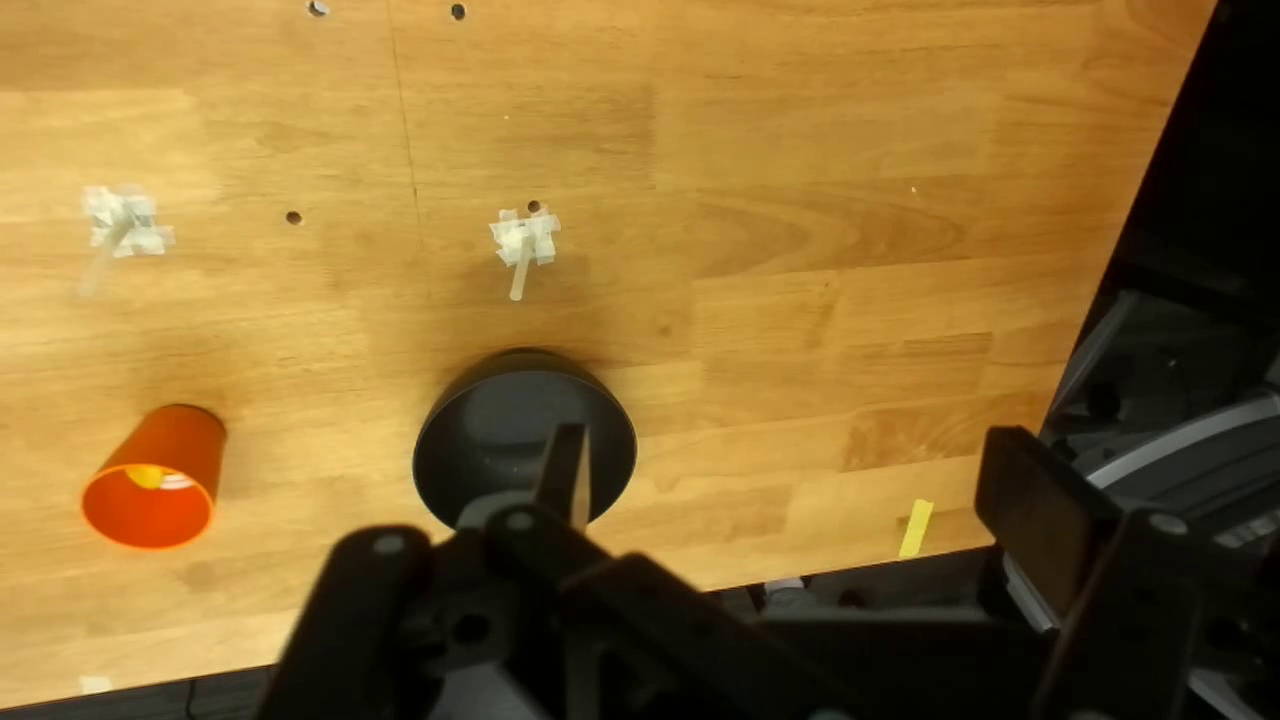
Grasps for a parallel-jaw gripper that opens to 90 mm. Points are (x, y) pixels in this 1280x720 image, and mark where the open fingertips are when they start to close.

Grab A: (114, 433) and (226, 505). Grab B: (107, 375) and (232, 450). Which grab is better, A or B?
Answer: A

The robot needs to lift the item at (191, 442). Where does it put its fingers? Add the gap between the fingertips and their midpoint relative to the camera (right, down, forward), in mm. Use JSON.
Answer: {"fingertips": [[92, 450], [232, 491]], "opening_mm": 90, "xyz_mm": [-338, 77, 520]}

